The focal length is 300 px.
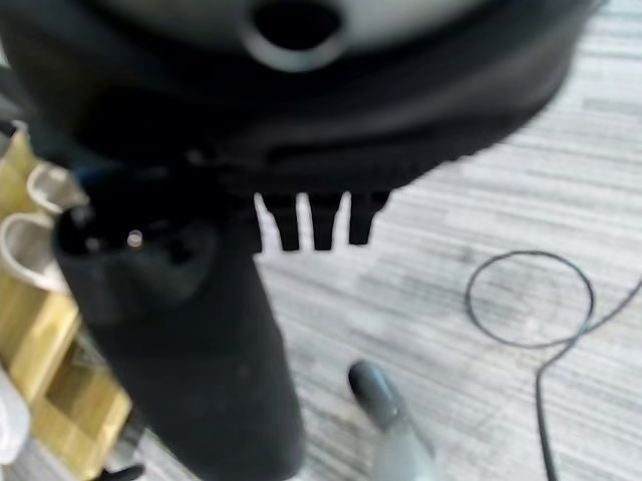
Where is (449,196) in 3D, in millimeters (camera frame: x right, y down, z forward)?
(260, -110, 607)

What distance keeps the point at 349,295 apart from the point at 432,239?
0.197 m

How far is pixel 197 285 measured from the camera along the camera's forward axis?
67 millimetres

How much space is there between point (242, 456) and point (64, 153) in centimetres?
9.2

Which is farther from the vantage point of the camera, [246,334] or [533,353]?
[533,353]

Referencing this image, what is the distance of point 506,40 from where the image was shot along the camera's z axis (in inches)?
1.70

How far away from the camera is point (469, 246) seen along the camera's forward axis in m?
0.568

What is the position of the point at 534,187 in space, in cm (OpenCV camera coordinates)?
(39.4, -11.7, 55.7)

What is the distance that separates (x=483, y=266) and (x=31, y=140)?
0.609 meters

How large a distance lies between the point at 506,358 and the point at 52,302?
28.57 inches

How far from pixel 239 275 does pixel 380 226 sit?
583 mm

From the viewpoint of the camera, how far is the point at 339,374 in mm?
578

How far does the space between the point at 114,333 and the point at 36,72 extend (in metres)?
0.051

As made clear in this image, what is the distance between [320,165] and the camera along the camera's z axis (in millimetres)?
61

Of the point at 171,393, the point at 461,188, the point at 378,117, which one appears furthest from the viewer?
the point at 461,188

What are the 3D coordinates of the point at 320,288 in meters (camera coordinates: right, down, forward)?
(0.001, 0.078, 0.642)

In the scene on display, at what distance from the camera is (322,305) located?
2.063 feet

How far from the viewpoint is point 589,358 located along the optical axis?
45.8 centimetres

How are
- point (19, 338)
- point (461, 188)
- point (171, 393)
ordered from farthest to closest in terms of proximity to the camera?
point (461, 188), point (19, 338), point (171, 393)

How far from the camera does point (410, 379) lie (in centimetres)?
53.5

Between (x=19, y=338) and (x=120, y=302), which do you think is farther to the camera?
(x=19, y=338)

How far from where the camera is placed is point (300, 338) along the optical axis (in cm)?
62.5

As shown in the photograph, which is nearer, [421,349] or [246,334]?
[246,334]
